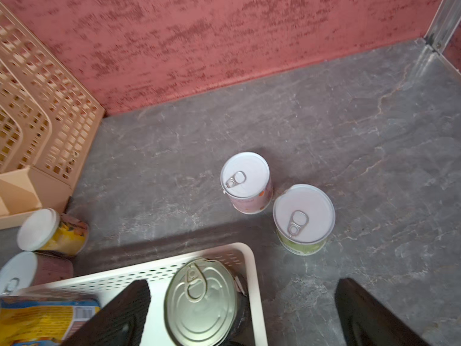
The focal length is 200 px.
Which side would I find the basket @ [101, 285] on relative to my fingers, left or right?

My answer: left.

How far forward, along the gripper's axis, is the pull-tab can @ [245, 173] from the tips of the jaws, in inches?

Roughly 8.5 in.

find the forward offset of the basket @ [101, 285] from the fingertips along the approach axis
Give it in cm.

Close to 12.7 cm.

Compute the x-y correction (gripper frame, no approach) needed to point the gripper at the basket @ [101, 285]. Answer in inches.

It's 7.7 in to the left and 6.6 in down.

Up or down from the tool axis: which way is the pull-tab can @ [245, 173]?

Move the gripper down.

